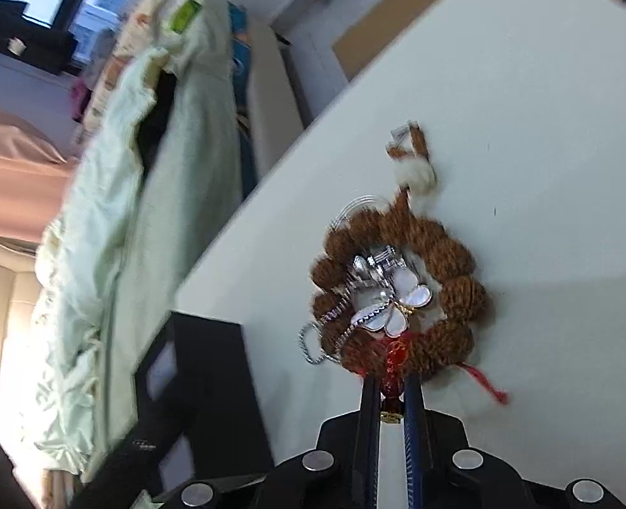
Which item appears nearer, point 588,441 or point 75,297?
point 588,441

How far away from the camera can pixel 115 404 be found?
2.016 feet

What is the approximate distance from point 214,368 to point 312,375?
0.075 m

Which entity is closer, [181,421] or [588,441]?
[588,441]

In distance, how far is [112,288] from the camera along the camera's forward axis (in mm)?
778

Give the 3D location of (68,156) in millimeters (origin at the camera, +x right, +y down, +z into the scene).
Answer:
(-1323, -534, 1734)

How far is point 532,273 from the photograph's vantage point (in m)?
0.139

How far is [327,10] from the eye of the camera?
54.74 inches

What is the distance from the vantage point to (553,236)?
13.5 cm

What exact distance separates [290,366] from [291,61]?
1.484m

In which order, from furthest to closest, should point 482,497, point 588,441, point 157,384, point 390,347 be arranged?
1. point 157,384
2. point 390,347
3. point 588,441
4. point 482,497

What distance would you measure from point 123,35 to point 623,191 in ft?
6.449

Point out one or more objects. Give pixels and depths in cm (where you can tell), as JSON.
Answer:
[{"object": "butterfly pendant", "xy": [393, 309], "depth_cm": 18.2}, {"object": "red bead strand", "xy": [392, 363]}]

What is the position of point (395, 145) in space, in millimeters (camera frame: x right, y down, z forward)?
(47, -64, 219)

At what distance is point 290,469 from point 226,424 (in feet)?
0.587

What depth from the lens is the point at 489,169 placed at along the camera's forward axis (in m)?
0.167

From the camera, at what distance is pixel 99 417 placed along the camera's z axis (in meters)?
0.747

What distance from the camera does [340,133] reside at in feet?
0.877
